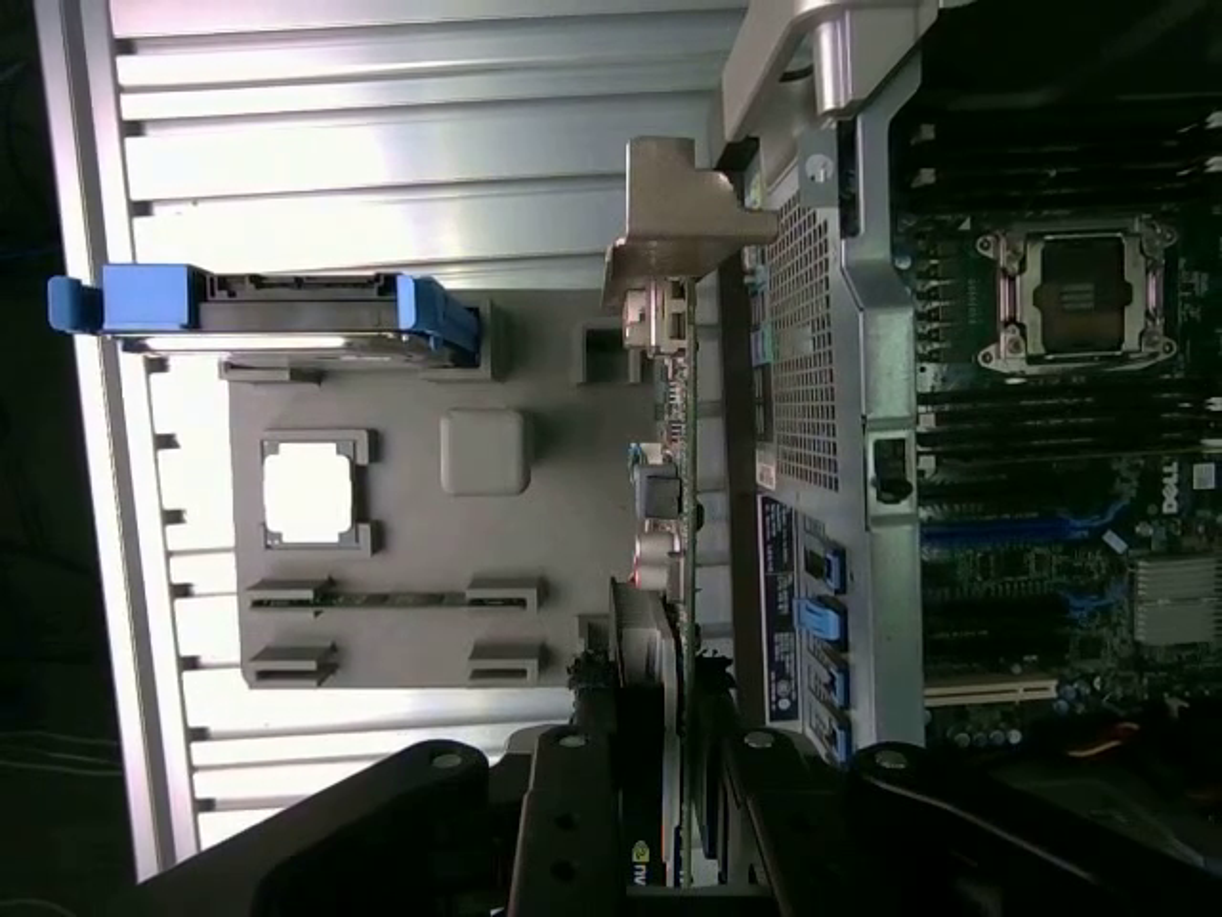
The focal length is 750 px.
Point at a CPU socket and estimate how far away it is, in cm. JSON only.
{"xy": [1079, 285], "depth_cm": 37.1}
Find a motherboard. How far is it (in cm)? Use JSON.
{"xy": [1058, 234], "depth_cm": 36.9}
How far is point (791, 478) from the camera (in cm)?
31.7
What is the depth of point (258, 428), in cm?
38.5
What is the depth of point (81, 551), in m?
1.218
